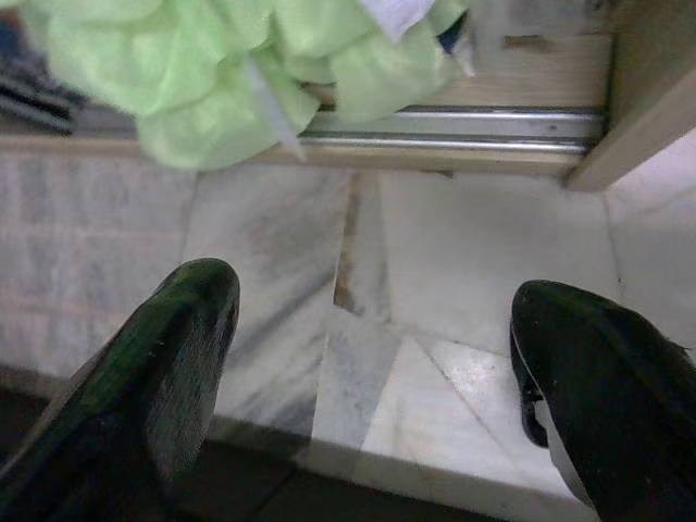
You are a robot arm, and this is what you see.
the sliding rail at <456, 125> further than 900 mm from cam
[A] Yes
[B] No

[B] No

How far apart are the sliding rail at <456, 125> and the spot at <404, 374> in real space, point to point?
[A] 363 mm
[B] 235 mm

[A] 363 mm

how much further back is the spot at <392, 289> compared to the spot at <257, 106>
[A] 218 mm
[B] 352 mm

[A] 218 mm

